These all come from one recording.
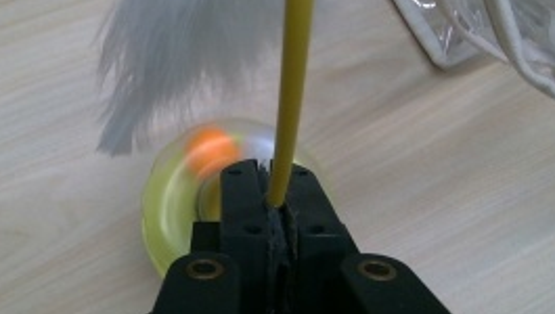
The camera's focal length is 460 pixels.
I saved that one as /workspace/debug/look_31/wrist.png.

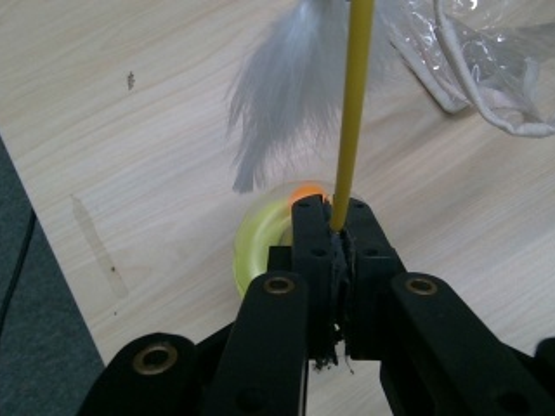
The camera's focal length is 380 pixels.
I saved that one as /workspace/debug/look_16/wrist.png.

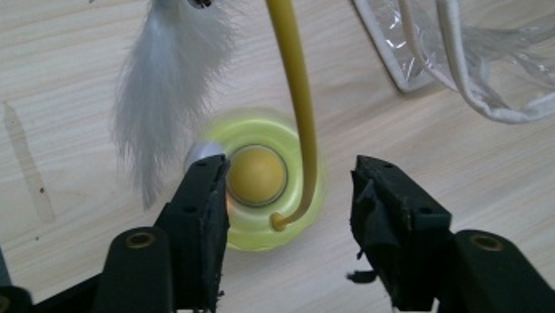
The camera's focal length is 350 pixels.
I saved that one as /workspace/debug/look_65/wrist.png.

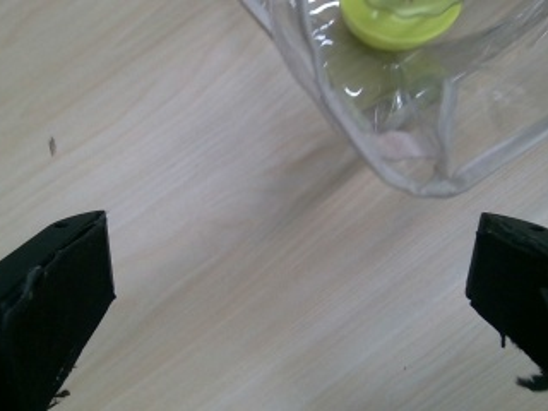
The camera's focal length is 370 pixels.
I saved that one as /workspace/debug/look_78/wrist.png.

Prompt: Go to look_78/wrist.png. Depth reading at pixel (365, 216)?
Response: 0.283 m.

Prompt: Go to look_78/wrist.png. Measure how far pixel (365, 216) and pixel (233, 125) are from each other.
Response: 0.125 m.

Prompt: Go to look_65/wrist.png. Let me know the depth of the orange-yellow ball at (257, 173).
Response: 0.197 m.

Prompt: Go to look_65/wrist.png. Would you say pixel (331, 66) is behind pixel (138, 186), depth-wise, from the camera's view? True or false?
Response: True.

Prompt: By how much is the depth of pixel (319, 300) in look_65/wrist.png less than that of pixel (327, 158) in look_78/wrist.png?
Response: 0.038 m.

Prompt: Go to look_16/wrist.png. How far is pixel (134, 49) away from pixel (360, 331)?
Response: 0.317 m.

